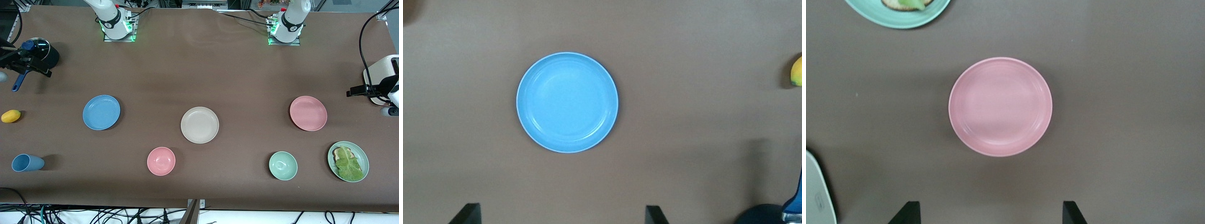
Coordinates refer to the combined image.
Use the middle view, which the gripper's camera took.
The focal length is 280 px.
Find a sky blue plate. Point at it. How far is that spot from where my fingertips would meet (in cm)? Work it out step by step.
Where the fingertips would meet: at (565, 212), depth ~ 16.4 cm
Sky blue plate: at (567, 102), depth ~ 56.4 cm
Forward = object depth - fingertip depth = 56.4 - 16.4 = 40.0 cm
Right of the fingertips ~ -2.3 cm
Down from the fingertips ~ -7.7 cm
Total distance = sqrt(forward**2 + right**2 + down**2) = sqrt(40.0**2 + (-2.3)**2 + (-7.7)**2) = 40.8 cm
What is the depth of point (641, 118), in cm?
57.4
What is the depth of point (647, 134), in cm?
57.9
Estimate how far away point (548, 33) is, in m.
0.549
